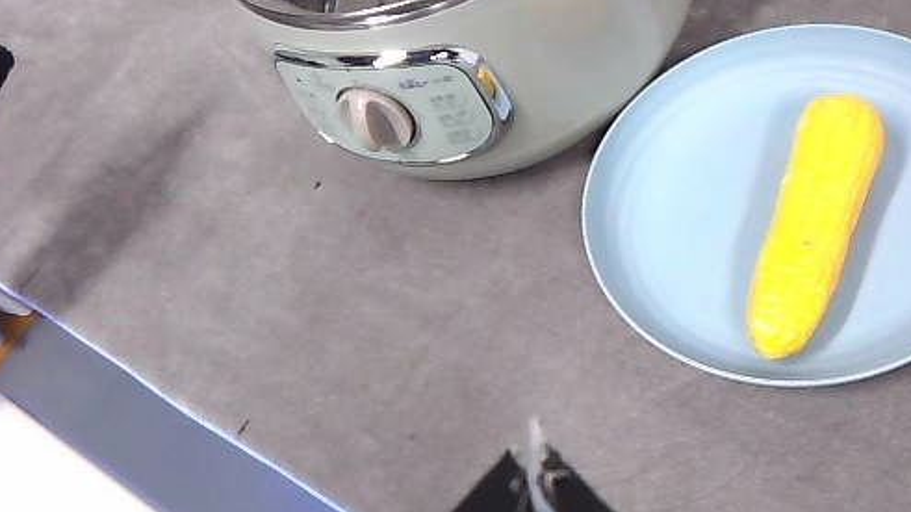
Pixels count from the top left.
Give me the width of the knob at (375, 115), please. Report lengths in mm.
39mm, roughly.
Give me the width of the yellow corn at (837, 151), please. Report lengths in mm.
33mm, roughly.
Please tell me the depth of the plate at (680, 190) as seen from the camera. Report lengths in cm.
Looks like 43.6cm.
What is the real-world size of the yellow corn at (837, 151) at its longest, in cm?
Around 12.8cm long.
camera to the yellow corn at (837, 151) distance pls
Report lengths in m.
Roughly 0.378m.
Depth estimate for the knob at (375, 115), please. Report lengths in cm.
The camera is 40.1cm from the knob at (375, 115).
